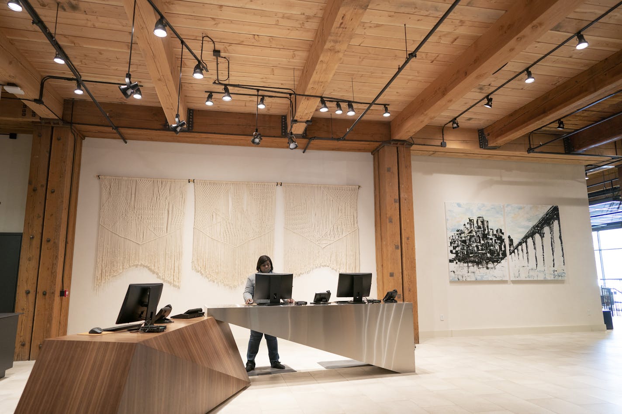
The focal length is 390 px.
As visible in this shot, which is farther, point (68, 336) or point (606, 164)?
point (606, 164)

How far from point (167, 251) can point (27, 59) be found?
3.46 metres

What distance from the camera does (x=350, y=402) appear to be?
3871mm

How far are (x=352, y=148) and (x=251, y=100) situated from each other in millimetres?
2243

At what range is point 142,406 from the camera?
2684mm

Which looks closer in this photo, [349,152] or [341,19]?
[341,19]

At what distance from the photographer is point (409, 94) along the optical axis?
20.9 ft

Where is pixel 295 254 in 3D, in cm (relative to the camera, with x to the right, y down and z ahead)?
(-30, 89, 725)

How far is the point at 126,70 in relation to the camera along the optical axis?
554 centimetres

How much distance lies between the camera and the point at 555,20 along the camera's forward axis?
395 cm

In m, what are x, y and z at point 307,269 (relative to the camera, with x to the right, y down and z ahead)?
(-0.07, 1.17, 7.24)

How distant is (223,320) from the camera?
173 inches

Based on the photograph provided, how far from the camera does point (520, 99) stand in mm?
6648

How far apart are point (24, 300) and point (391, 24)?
6.53 metres

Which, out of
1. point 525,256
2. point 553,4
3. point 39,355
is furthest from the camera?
point 525,256

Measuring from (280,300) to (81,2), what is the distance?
407 centimetres

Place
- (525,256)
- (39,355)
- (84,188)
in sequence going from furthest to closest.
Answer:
(525,256)
(84,188)
(39,355)

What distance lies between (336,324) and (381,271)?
2.69 meters

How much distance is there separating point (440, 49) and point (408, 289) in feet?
13.4

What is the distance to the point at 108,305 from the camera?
651 cm

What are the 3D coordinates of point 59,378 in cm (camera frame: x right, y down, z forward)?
(-168, 114, 257)

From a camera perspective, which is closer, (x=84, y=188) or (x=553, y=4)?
(x=553, y=4)

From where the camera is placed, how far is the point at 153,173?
7.05m
